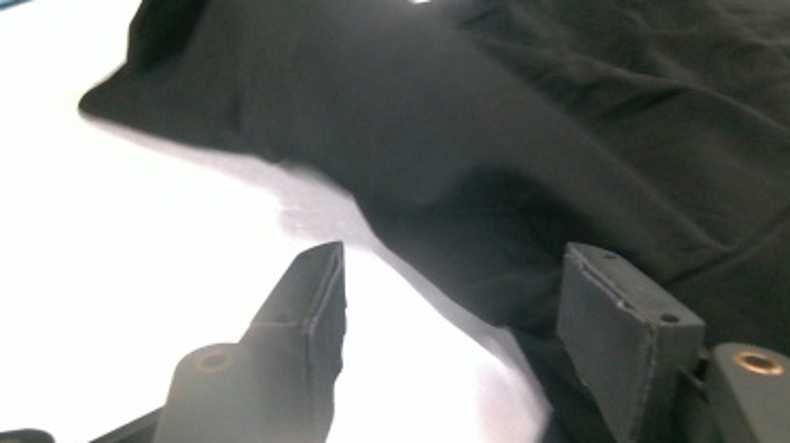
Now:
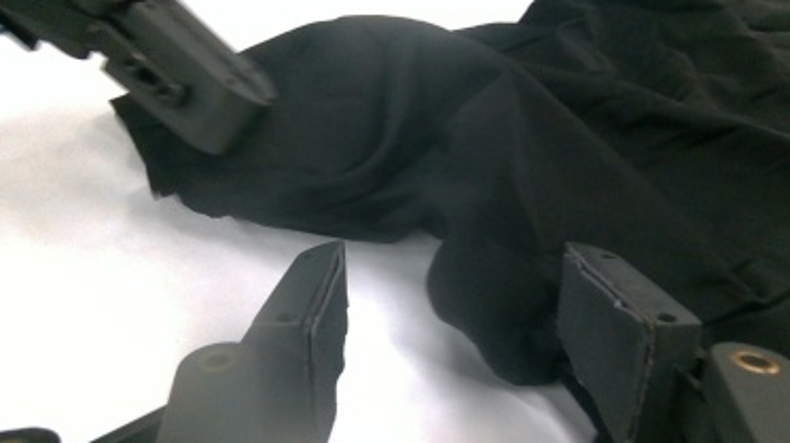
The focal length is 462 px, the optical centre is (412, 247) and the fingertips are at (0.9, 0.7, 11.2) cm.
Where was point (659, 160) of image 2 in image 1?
[611, 124]
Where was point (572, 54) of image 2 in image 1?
[525, 26]
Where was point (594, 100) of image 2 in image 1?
[544, 68]
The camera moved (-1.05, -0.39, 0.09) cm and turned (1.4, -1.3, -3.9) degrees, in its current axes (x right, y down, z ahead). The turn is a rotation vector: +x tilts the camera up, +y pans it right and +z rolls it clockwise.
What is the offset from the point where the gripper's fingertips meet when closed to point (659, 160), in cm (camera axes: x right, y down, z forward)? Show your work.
Same point in image 1: (611, 124)
Lens distortion: small
Corrected for the turn = (611, 124) rotated by (-1.4, 1.3, 3.9) degrees = (630, 149)
Shift in x = 630 - 659 = -29 px
Pixels from centre = 630 - 412 = 218 px
Depth = (focal length × move right - pixels from centre × move ahead) / shift = (462 × (-1.05) - 218 × 0.09) / (-29) = (-485.1 - 19.62) / (-29) = -504.72 / (-29) = 17.4 cm
Right of the camera = (x - centre x) × depth / focal length = (659 - 412) × 17.4 / 462 = 9.3 cm
Down from the camera = (y - centre y) × depth / focal length = (160 - 247) × 17.4 / 462 = -3.3 cm
Offset = (right, down, depth) - fingertips = (9.3, -3.3, 17.4) - (0.9, 0.7, 11.2) = (8.4, -4.0, 6.2) cm
Between the fingers? no
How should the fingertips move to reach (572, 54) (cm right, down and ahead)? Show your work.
Same point in image 1: (525, 26)
Lens distortion: small
Corrected for the turn = (525, 26) rotated by (-1.4, 1.3, 3.9) degrees = (549, 47)
Shift in x = 549 - 572 = -23 px
Pixels from centre = 549 - 412 = 137 px
Depth = (focal length × move right - pixels from centre × move ahead) / shift = (462 × (-1.05) - 137 × 0.09) / (-23) = (-485.1 - 12.33) / (-23) = -497.43 / (-23) = 21.6 cm
Right of the camera = (x - centre x) × depth / focal length = (572 - 412) × 21.6 / 462 = 7.5 cm
Down from the camera = (y - centre y) × depth / focal length = (54 - 247) × 21.6 / 462 = -9.0 cm
Offset = (right, down, depth) - fingertips = (7.5, -9.0, 21.6) - (0.9, 0.7, 11.2) = (6.6, -9.7, 10.4) cm
Between the fingers? no
